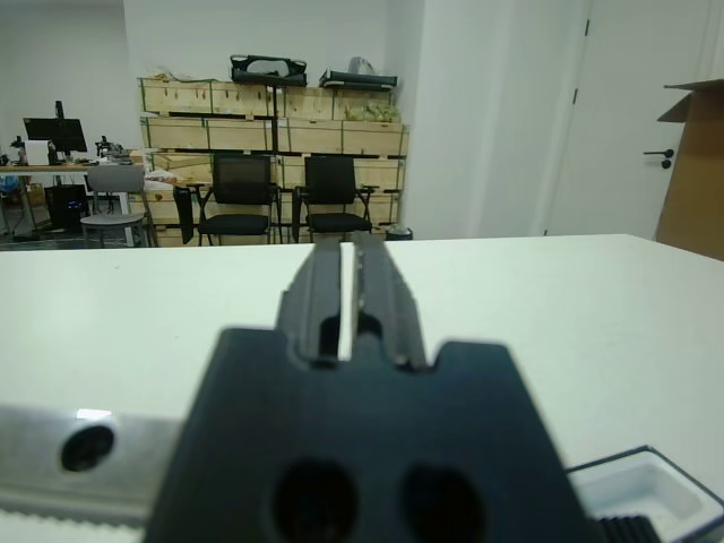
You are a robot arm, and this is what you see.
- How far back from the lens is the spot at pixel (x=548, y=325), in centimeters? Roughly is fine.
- 36cm
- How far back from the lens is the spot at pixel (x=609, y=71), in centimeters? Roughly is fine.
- 204cm
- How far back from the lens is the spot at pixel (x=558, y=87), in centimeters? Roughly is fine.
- 238cm
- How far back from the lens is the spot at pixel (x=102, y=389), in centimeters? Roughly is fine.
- 26cm
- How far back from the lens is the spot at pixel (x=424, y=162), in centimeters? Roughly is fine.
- 249cm
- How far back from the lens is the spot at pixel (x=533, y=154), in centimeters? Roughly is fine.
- 254cm
